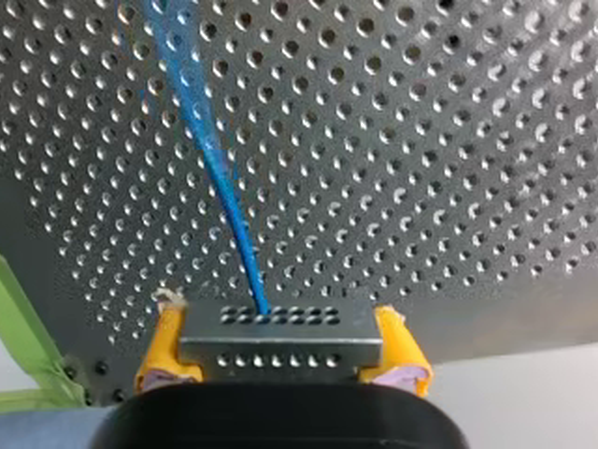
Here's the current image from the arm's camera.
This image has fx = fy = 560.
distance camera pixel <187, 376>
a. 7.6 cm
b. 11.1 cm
b. 11.1 cm
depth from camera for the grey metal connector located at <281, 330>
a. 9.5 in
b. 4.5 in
b. 4.5 in
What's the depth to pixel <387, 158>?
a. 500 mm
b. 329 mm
b. 329 mm
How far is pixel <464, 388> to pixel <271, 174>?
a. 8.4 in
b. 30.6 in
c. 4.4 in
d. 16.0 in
a. 8.4 in
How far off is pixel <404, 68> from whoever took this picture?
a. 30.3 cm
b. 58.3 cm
a. 30.3 cm
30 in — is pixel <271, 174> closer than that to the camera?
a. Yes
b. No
a. Yes
